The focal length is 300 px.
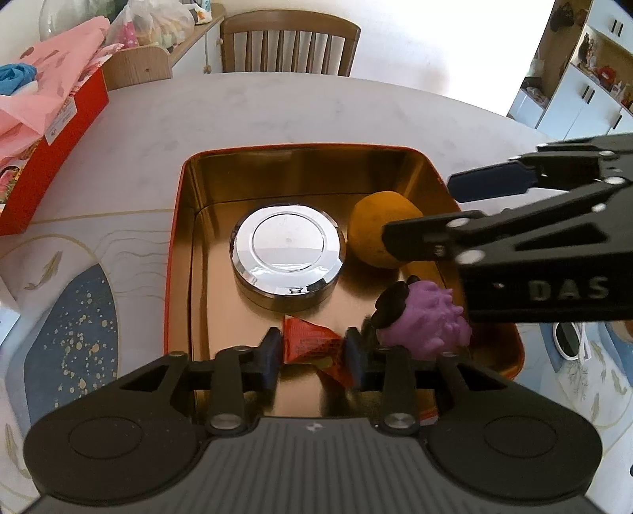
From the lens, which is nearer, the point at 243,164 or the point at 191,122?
the point at 243,164

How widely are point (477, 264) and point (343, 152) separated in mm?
163

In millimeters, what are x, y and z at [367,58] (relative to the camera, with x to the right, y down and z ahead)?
(207, -771, 904)

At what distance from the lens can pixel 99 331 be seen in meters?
0.168

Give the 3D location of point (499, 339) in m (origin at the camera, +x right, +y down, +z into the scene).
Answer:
(0.112, 0.045, 0.147)

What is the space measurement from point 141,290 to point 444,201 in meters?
0.229

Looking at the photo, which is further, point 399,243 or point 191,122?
point 191,122

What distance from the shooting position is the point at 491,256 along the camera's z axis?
6.7 centimetres

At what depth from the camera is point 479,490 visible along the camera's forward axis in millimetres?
35

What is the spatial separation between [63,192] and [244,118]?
234 mm

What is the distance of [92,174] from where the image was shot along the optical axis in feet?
0.827

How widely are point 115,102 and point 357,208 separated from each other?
0.436 meters

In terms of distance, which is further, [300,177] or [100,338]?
[300,177]

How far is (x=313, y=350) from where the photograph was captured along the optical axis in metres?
0.146

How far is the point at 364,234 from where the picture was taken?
184mm

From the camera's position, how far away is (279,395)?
163 mm

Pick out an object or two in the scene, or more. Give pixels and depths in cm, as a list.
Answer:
- purple knobbly toy (429, 320): 14.5 cm
- round chrome lid (287, 253): 18.4 cm
- blue placemat (63, 332): 16.1 cm
- red packet (312, 344): 14.6 cm

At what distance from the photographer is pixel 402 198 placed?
0.186 metres
